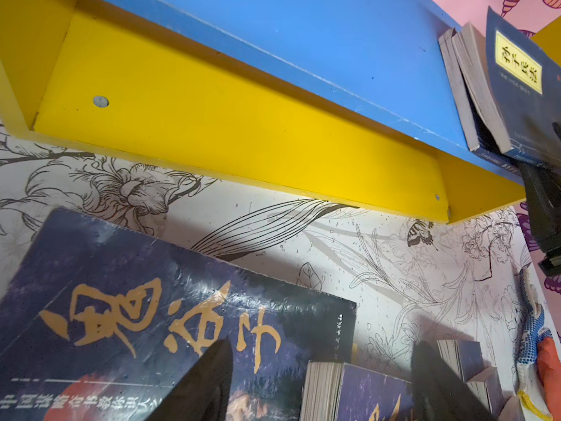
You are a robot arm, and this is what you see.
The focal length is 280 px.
Left or right of the claw is the yellow label located at 519,62? Tell me briefly. Right, judging by the image.
Robot, how far forward along the gripper's pointing direction is the yellow label located at 519,62 from your fingertips (centimetres)? Tell me briefly. Still 23.9 centimeters.
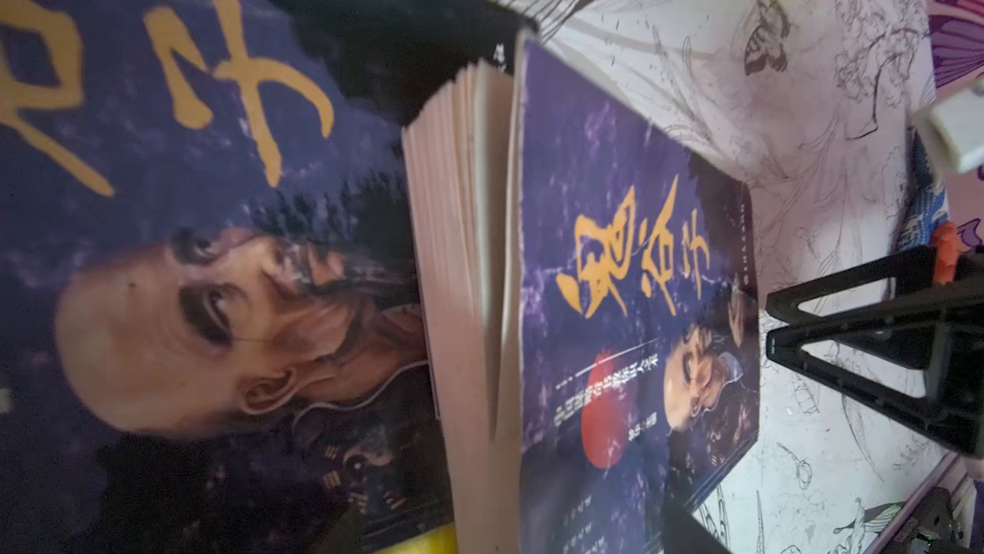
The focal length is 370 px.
Left or right of the claw is the portrait book located at 631,348? Tell me briefly. Right, judging by the image.
Robot, how far forward along the gripper's pointing direction is the portrait book located at 631,348 from your fingertips (centimetres)? Tell me briefly. Still 4.4 centimeters.
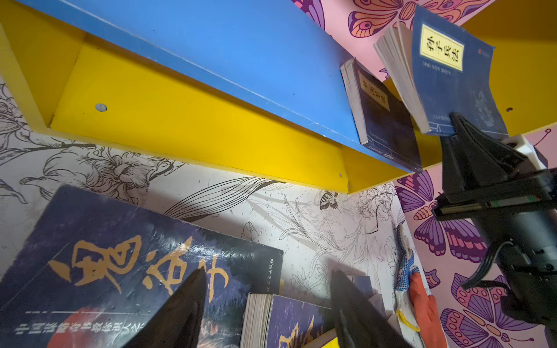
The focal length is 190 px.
Left or right of the claw is the black book located at 115,250? Tell me briefly. Left, judging by the image.
Robot, how far forward along the gripper's pointing direction is the black book located at 115,250 from your fingertips (centimetres)? Tell me briefly. Still 4.1 centimeters.
